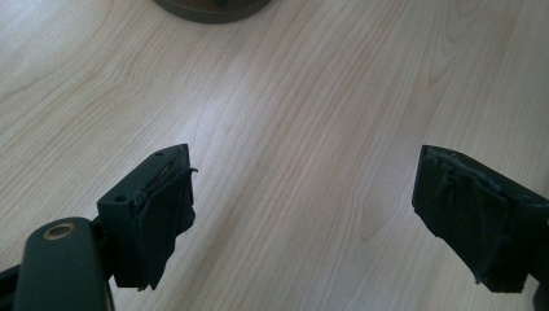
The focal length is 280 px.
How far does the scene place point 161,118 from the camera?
170mm

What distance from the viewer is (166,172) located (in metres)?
0.080

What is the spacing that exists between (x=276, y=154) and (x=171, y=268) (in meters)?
0.088

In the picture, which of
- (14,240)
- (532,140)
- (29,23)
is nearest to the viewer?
(14,240)

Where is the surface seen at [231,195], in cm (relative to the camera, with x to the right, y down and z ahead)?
(-2.6, 2.3, 16.6)

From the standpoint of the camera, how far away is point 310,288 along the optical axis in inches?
6.33

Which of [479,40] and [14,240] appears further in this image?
[479,40]

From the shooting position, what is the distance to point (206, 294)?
5.96 inches

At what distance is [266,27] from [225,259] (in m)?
0.155

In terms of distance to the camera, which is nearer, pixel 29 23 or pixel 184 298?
pixel 184 298

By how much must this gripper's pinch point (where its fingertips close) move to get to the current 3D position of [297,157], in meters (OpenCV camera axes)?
(0.005, -0.006, 0.065)

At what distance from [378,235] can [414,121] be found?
86 mm

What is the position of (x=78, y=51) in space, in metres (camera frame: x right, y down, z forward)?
(-0.121, -0.064, 0.172)

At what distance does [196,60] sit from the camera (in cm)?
18.3

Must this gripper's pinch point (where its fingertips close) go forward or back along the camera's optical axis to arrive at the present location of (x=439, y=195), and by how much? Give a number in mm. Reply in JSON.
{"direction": "back", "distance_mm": 40}

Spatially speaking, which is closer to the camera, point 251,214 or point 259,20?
point 251,214

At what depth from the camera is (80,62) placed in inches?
6.71

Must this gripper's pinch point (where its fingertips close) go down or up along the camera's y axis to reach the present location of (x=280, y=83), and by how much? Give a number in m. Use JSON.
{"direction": "up", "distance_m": 0.056}

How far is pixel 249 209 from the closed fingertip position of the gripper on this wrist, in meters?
0.063

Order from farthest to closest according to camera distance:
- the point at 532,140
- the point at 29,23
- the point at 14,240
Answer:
the point at 532,140, the point at 29,23, the point at 14,240

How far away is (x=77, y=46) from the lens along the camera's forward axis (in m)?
0.173

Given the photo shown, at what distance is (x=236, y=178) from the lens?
0.169m

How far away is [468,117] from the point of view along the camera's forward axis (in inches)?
8.19

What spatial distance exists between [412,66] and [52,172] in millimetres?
245

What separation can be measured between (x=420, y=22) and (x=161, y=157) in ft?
0.753

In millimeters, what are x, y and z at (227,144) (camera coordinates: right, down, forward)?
(-29, -7, 173)

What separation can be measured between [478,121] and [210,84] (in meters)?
0.197
